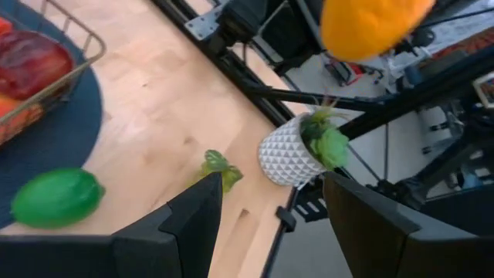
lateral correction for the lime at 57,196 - Left 21.9cm.
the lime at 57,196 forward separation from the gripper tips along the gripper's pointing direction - 13.6cm.
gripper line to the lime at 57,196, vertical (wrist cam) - Down 9.3cm.
